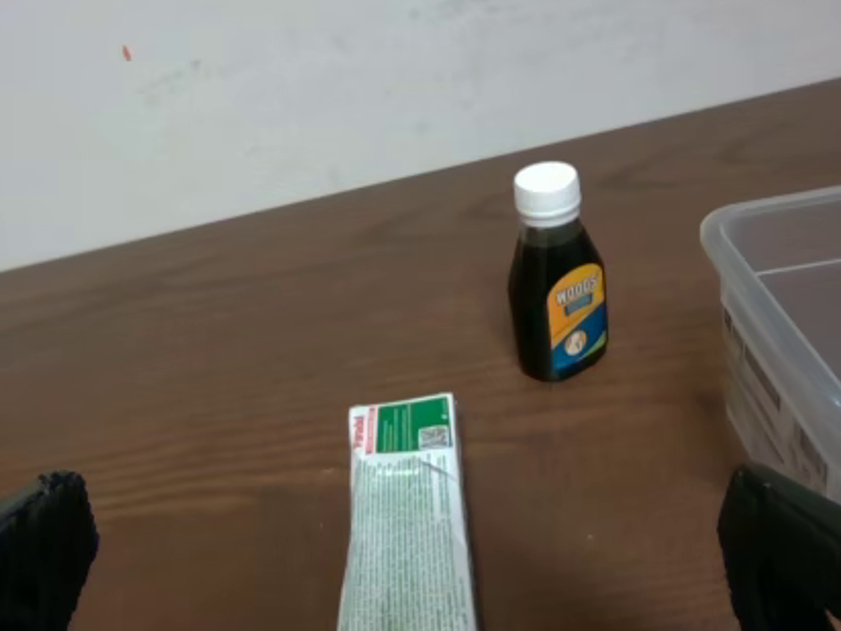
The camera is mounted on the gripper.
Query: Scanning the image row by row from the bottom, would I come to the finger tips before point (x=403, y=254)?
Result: Yes.
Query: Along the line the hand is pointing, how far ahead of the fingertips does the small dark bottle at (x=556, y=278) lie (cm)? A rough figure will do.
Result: Roughly 21 cm ahead of the tips.
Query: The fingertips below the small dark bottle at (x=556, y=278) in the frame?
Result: Yes.
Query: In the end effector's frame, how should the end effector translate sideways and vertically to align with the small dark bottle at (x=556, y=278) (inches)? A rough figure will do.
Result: Shift 3 in right and 3 in down.
